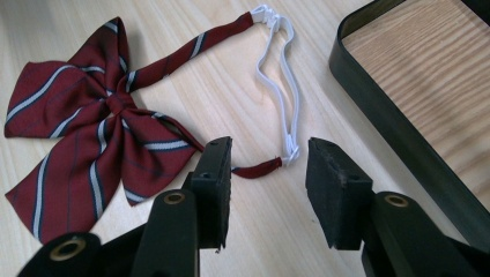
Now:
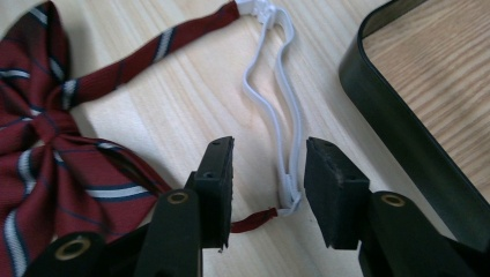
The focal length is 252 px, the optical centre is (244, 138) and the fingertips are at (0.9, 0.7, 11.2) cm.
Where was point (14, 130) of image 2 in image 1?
[93, 108]
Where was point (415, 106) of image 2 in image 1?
[386, 83]
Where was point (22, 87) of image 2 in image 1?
[98, 77]
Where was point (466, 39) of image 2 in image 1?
[425, 34]
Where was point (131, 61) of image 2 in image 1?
[173, 58]
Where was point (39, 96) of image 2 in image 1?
[112, 82]
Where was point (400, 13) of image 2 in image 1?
[374, 17]
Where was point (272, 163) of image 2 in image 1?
[278, 128]
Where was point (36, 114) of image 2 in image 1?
[109, 95]
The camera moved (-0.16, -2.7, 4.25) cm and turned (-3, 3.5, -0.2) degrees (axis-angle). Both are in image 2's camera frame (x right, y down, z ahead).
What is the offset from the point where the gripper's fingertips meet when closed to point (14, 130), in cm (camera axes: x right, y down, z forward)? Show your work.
Same point in image 1: (93, 108)
Lens distortion: small
Without the rotation = (93, 108) rotated by (3, -3.5, 0.2) degrees = (70, 92)
Shift in x = 70 - 14 = 56 px
Pixels from centre = 70 - 244 = -174 px
Depth = (focal length * move right - pixels from centre * move ahead) / shift = (252 * (-0.16) - (-174) * 4.25) / 56 = (-40.32 - (-739.5)) / 56 = 699.18 / 56 = 12.5 cm
Right of the camera = (x - centre x) * depth / focal length = (14 - 244) * 12.5 / 252 = -11.4 cm
Down from the camera = (y - centre y) * depth / focal length = (130 - 138) * 12.5 / 252 = -0.4 cm
From the fingertips = (right, down, depth) - fingertips = (-11.4, -0.4, 12.5) - (0.9, 0.7, 11.2) = (-12.3, -1.1, 1.3) cm
Is that point where the fingertips would close? no
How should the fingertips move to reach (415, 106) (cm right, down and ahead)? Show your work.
Same point in image 1: (386, 83)
Lens distortion: small
Without the rotation = (386, 83) rotated by (3, -3.5, 0.2) degrees = (368, 71)
Shift in x = 368 - 415 = -47 px
Pixels from centre = 368 - 244 = 124 px
Depth = (focal length * move right - pixels from centre * move ahead) / shift = (252 * (-0.16) - 124 * 4.25) / (-47) = (-40.32 - 527) / (-47) = -567.32 / (-47) = 12.1 cm
Right of the camera = (x - centre x) * depth / focal length = (415 - 244) * 12.1 / 252 = 8.2 cm
Down from the camera = (y - centre y) * depth / focal length = (106 - 138) * 12.1 / 252 = -1.5 cm
From the fingertips = (right, down, depth) - fingertips = (8.2, -1.5, 12.1) - (0.9, 0.7, 11.2) = (7.3, -2.2, 0.9) cm
Is that point where the fingertips would close? no
